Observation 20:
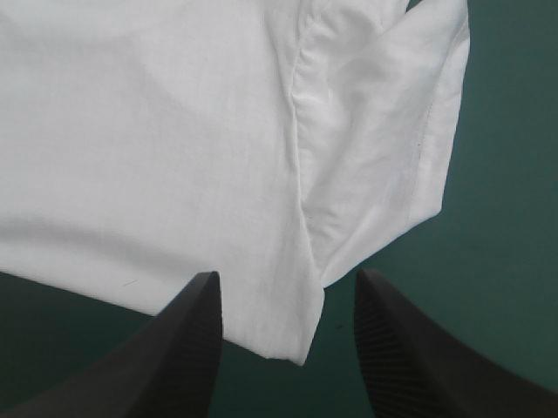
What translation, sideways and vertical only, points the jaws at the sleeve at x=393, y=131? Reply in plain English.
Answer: For the TCP to aim directly at the sleeve at x=393, y=131, the required in-plane correction is 0.071 m right and 0.011 m up.
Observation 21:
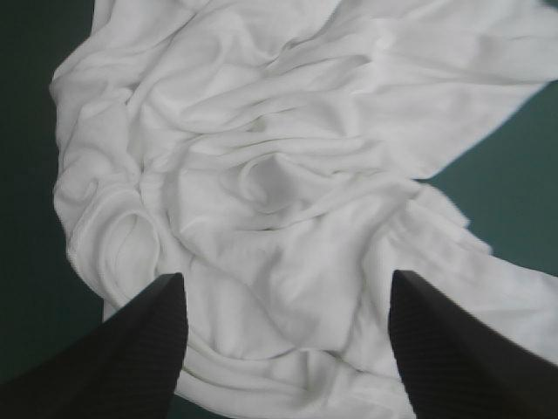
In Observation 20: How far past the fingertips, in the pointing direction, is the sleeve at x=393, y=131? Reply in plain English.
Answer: Ignoring sideways offset, the sleeve at x=393, y=131 is ahead of the fingertips along the tool axis by 0.164 m.
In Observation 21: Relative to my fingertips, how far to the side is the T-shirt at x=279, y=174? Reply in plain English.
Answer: The left/right displacement of the T-shirt at x=279, y=174 relative to the tool tip is 0.001 m left.
